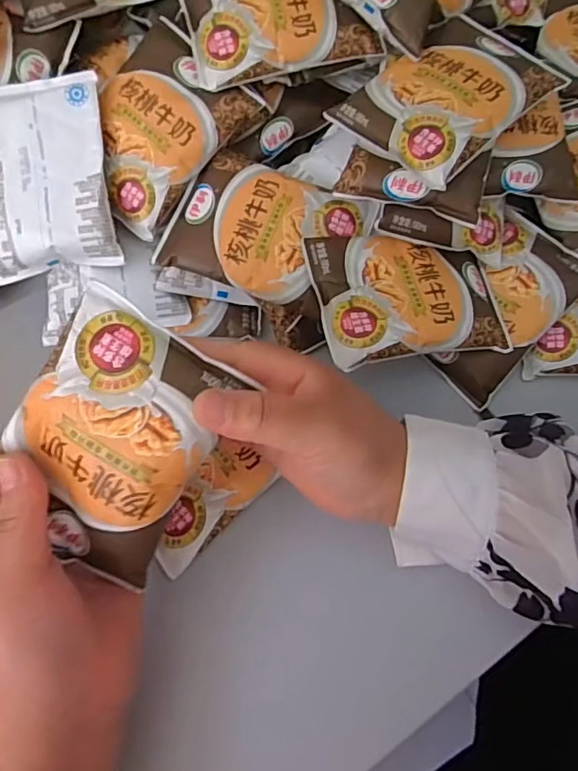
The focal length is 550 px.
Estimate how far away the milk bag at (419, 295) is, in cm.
38.3
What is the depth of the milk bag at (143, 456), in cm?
26.7
